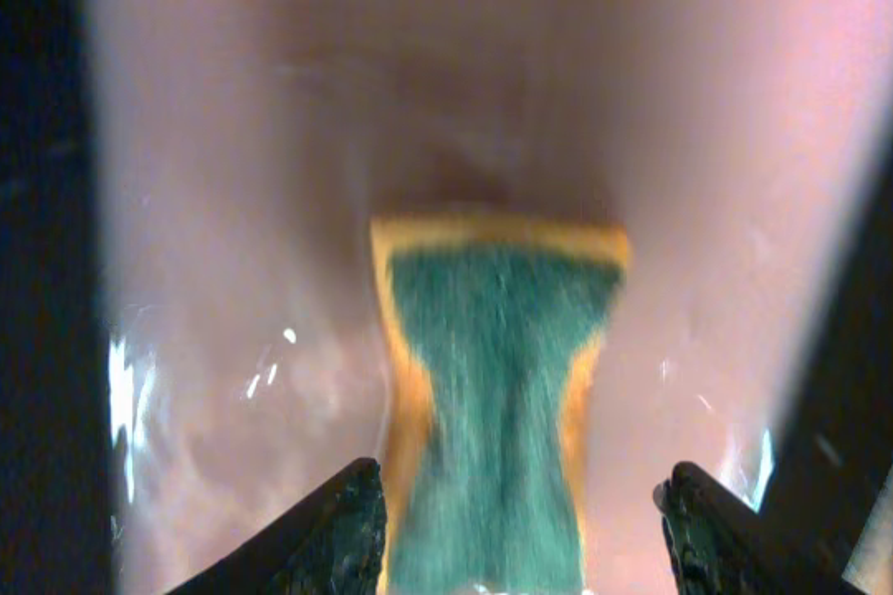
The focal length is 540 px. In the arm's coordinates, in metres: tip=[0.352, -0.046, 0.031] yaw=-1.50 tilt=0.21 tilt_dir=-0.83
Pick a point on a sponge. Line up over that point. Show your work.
Sponge: pixel (496, 283)
Where the gripper would land: (505, 423)
Error right in the picture ≈ -0.001 m
Error up in the picture ≈ 0.030 m
Picture right, in the arm's axes = (cos(yaw), sin(yaw)) = (cos(-1.50), sin(-1.50)) = (0.071, -0.997)
Picture up, in the arm's axes = (-sin(yaw), cos(yaw)) = (0.997, 0.071)
Move = error right × picture right + error up × picture up = -0.001 × (0.071, -0.997) + 0.030 × (0.997, 0.071) = (0.030, 0.003) m
Target = tip + move = (0.352, -0.046) + (0.030, 0.003) = (0.382, -0.043) m
Distance to move = √(0.030² + 0.003²) = 0.030 m
Lined up to begin with (within 0.02 m)? 0.030 ≥ 0.02, so no
